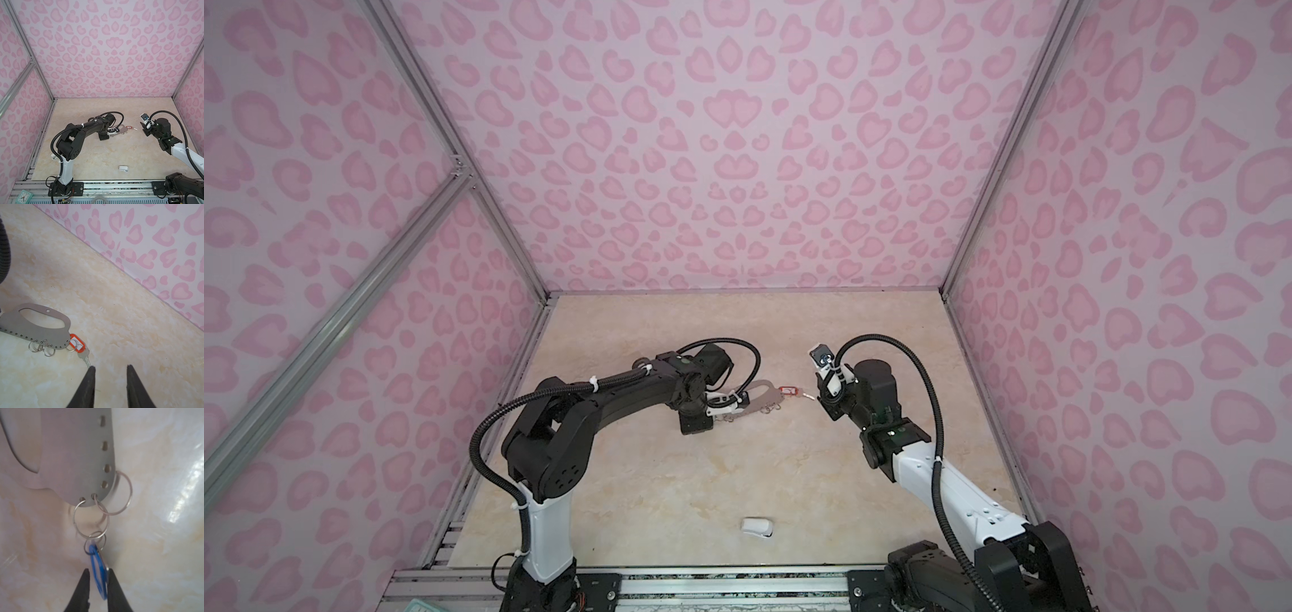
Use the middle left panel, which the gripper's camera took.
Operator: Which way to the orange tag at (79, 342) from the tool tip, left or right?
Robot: Left
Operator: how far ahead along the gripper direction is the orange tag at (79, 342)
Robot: Approx. 13.9 cm
